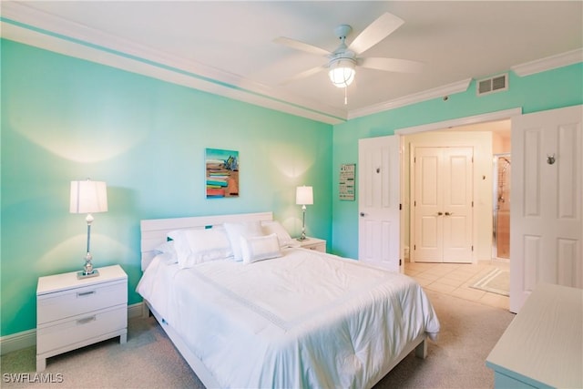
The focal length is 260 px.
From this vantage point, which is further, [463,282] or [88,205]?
[463,282]

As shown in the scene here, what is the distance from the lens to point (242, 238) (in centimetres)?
264

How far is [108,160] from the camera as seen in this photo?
254cm

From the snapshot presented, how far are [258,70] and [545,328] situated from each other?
9.90ft

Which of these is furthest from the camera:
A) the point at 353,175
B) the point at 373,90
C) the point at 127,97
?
the point at 353,175

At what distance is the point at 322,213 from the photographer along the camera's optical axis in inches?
184

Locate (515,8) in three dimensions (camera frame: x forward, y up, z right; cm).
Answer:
(192, 136, 164)

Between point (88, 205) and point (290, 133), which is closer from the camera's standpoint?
point (88, 205)

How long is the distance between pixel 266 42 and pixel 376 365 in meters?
2.62

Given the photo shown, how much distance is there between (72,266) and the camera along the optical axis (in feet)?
7.80

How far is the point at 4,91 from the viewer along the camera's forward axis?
6.87ft

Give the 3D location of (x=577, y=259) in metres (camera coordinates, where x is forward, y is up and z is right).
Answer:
(2.53, -0.62, 2.75)

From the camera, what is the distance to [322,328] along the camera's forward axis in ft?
4.54

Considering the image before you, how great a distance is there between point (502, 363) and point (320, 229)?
3.74 metres

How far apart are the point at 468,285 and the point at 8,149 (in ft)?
17.5

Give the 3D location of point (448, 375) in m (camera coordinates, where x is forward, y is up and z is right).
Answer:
(1.91, -1.32, 1.14)

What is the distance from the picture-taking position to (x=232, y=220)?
11.0ft

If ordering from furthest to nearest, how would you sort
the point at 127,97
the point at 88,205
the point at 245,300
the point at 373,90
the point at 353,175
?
the point at 353,175
the point at 373,90
the point at 127,97
the point at 88,205
the point at 245,300

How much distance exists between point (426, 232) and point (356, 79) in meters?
3.37

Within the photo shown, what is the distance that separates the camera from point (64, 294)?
2004 mm

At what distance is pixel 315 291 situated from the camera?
1.80m

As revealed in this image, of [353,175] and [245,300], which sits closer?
[245,300]

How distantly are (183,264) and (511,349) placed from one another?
2.25 metres
